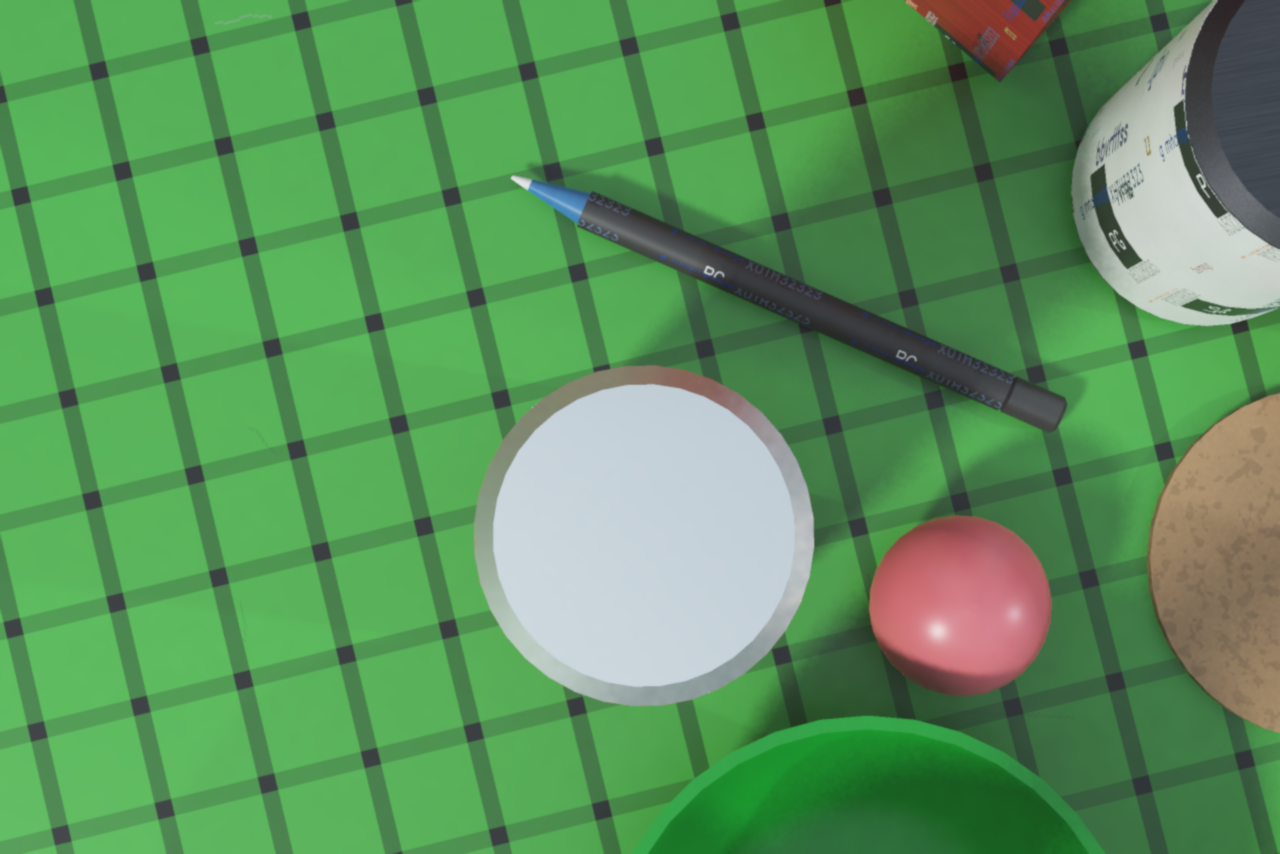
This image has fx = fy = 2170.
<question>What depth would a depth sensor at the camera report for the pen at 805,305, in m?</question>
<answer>0.531m.</answer>
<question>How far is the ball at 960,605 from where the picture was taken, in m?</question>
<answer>0.495m.</answer>
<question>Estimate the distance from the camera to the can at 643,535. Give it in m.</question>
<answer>0.416m.</answer>
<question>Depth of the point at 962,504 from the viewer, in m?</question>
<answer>0.538m.</answer>
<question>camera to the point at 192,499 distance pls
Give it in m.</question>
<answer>0.539m.</answer>
